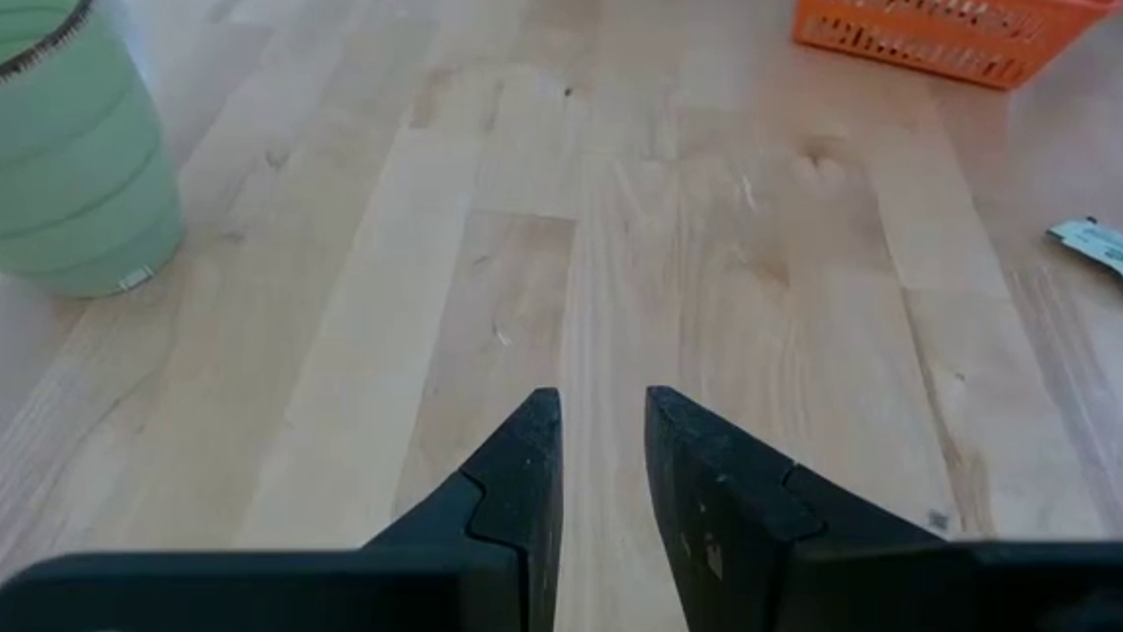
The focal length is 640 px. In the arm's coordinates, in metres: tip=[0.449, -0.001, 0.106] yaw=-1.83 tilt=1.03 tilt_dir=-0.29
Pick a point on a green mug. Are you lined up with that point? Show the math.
Green mug: pixel (30, 120)
Spot straight below the gripper: (555, 581)
Gap right in the picture ≈ -0.157 m
Gap up in the picture ≈ 0.099 m
Picture right, in the arm's axes = (cos(yaw), sin(yaw)) = (cos(-1.83), sin(-1.83)) = (-0.256, -0.967)
Picture up, in the arm's axes = (-sin(yaw), cos(yaw)) = (0.967, -0.256)
Move = gap right · picture right + gap up · picture up = -0.157 · (-0.256, -0.967) + 0.099 · (0.967, -0.256) = (0.136, 0.126) m
Goal = tip + move = (0.449, -0.001) + (0.136, 0.126) = (0.585, 0.125) m
Distance to move = √(0.136² + 0.126²) = 0.185 m
Lined up (within 0.02 m)? 0.185 ≥ 0.02, so no
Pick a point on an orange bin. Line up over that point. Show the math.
Orange bin: pixel (949, 10)
Spot straight below the gripper: (555, 581)
Gap right in the picture ≈ 0.206 m
Gap up in the picture ≈ 0.265 m
Picture right, in the arm's axes = (cos(yaw), sin(yaw)) = (cos(-1.83), sin(-1.83)) = (-0.256, -0.967)
Picture up, in the arm's axes = (-sin(yaw), cos(yaw)) = (0.967, -0.256)
Move = gap right · picture right + gap up · picture up = 0.206 · (-0.256, -0.967) + 0.265 · (0.967, -0.256) = (0.204, -0.267) m
Goal = tip + move = (0.449, -0.001) + (0.204, -0.267) = (0.653, -0.268) m
Distance to move = √(0.204² + (-0.267)²) = 0.336 m
Lined up already (within 0.02 m)? 0.336 ≥ 0.02, so no
